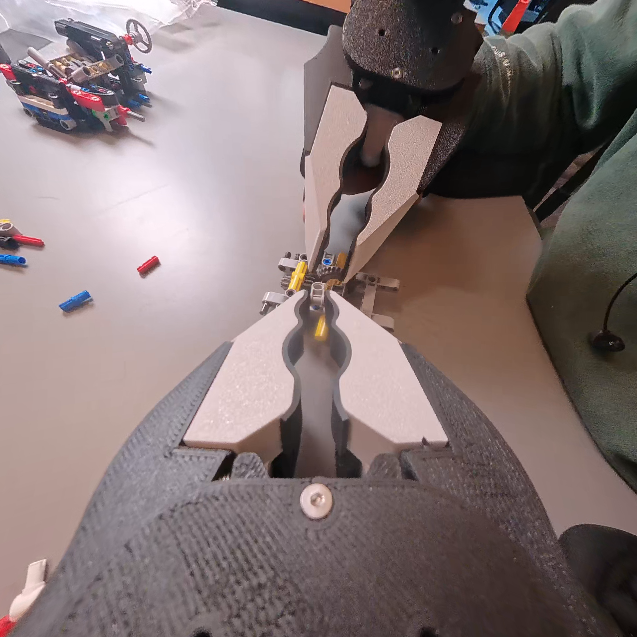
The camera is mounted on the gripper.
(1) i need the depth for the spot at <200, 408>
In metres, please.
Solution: about 0.072 metres
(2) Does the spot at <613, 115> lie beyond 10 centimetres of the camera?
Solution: yes
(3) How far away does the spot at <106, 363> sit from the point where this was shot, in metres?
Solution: about 0.149 metres
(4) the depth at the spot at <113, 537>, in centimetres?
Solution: about 4.9 centimetres
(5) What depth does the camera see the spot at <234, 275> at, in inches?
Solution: about 7.6 inches
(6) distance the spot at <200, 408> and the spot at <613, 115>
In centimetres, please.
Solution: about 39.6 centimetres
